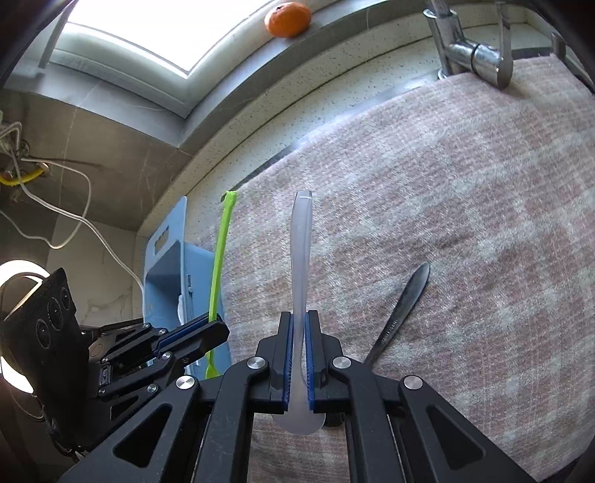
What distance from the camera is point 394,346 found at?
0.473 ft

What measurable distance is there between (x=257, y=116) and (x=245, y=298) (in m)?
0.30

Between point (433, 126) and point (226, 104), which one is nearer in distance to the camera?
point (433, 126)

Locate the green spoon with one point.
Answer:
(219, 256)

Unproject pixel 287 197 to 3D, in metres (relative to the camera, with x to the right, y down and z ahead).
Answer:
(-0.012, -0.062, 0.227)

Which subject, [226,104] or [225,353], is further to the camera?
[226,104]

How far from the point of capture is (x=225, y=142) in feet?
1.20

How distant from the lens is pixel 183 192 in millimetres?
459

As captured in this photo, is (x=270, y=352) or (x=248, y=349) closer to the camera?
(x=270, y=352)

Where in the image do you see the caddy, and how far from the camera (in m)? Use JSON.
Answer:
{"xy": [167, 275], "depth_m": 0.351}

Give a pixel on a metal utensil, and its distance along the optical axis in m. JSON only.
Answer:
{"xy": [402, 316], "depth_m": 0.144}

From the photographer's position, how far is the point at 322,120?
27.2 centimetres

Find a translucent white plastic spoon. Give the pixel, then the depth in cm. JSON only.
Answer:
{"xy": [301, 253], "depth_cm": 11.8}

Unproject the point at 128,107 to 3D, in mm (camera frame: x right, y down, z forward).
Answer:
(-323, -285, 272)

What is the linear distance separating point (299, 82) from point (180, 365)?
0.38 meters

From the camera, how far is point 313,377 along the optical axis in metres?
0.07

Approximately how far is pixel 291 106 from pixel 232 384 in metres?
0.38

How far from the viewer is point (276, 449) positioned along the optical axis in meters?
0.18

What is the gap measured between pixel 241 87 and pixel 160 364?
37.3 centimetres

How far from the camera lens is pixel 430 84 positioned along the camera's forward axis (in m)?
0.14

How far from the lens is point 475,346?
109mm
